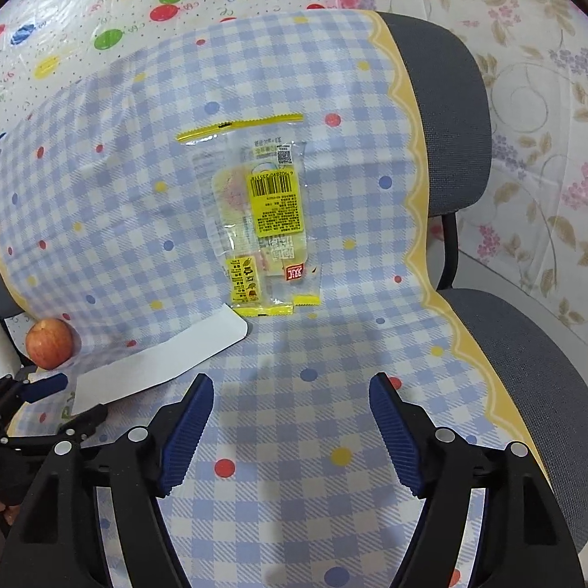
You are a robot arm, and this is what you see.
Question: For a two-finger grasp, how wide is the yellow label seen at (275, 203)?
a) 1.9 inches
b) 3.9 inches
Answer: a)

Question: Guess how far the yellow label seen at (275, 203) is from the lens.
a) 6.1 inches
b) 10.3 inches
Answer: b)

